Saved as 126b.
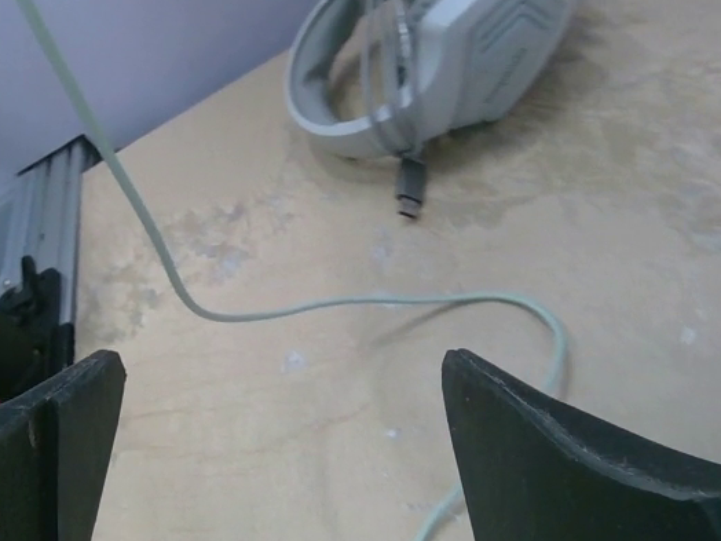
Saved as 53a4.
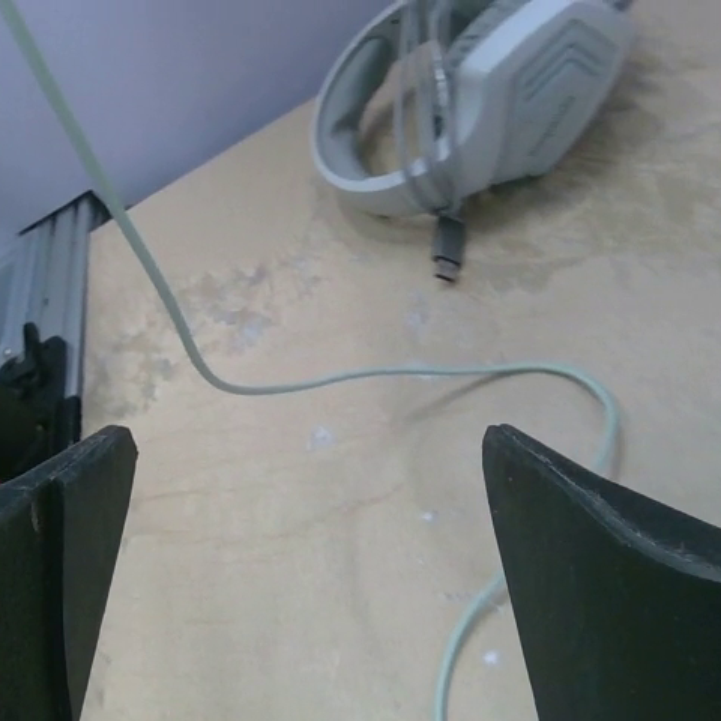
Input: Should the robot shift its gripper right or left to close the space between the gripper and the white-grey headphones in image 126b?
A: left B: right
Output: B: right
